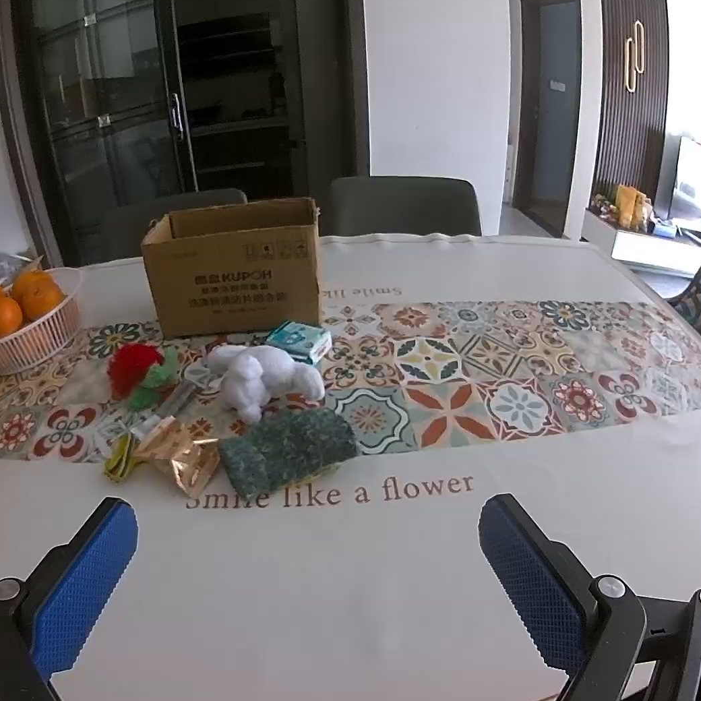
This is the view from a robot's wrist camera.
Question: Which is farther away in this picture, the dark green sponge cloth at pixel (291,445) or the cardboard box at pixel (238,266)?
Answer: The cardboard box.

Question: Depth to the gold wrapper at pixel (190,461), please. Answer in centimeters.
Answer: 38.9 cm.

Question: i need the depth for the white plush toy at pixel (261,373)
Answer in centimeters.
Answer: 43.9 cm.

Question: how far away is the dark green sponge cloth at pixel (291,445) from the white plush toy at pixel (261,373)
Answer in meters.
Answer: 0.089 m.

